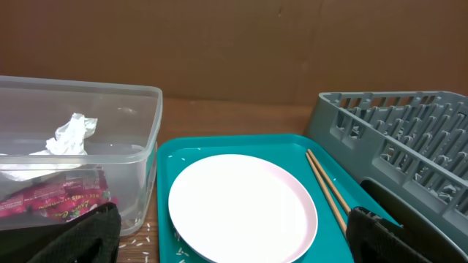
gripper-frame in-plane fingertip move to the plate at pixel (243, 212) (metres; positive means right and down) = (0.011, 0.153)
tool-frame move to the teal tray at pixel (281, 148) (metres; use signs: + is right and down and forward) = (0.091, 0.157, 0.326)
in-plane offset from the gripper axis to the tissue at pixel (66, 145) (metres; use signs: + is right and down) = (-0.215, 0.075)
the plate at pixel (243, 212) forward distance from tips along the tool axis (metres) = 0.157
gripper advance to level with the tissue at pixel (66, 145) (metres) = 0.192
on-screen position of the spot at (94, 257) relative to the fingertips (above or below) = below
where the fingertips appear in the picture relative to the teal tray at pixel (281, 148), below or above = below
